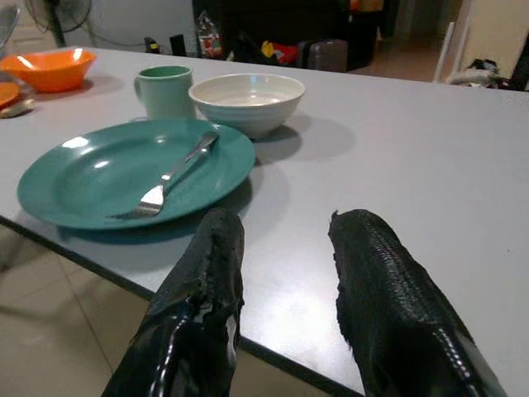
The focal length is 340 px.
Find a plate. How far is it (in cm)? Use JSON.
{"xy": [92, 178], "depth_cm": 36.5}
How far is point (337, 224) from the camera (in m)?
0.094
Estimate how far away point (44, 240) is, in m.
0.286
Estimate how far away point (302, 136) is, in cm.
45.7
